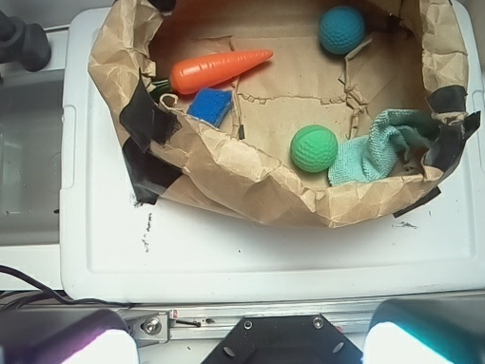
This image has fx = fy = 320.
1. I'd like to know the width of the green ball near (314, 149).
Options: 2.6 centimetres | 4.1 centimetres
4.1 centimetres
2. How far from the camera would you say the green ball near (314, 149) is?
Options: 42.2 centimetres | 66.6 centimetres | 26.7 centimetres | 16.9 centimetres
26.7 centimetres
